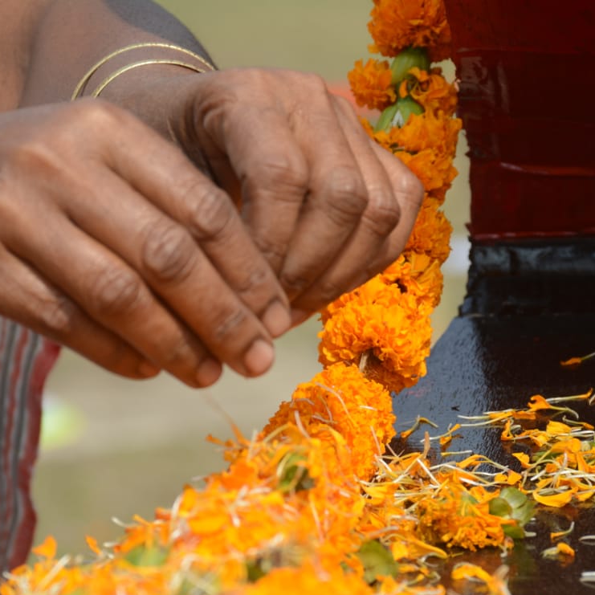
**Question:** Determine whether the orange marigold flower located at <343, 413> is narrower than 3.1 in.
A: No B: Yes
**Answer:** B

**Question:** Give me the depth of the thin gold bracelet located at <134, 47>.
A: 27.4 in B: 40.5 in C: 59.8 in
**Answer:** A

**Question:** Work out how far the orange marigold flower located at <343, 413> is from the camera's viewpoint.
A: 53.3 in B: 108.0 in C: 26.3 in
**Answer:** C

